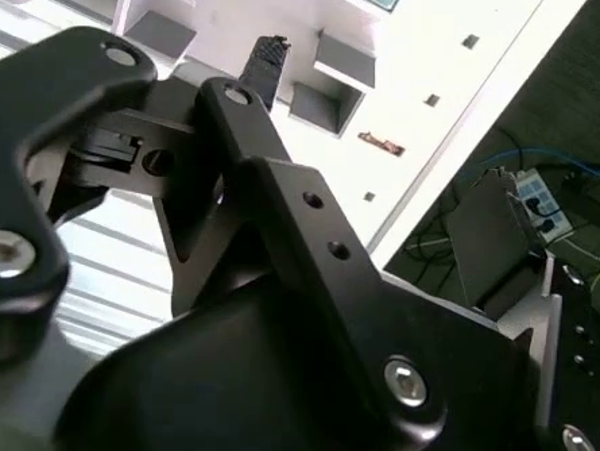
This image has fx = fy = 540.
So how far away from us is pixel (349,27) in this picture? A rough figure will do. That's 29 cm.
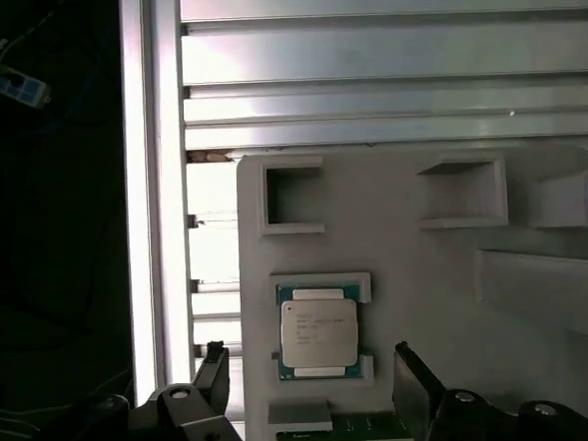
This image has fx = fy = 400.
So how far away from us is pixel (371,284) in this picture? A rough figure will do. That's 24 cm.
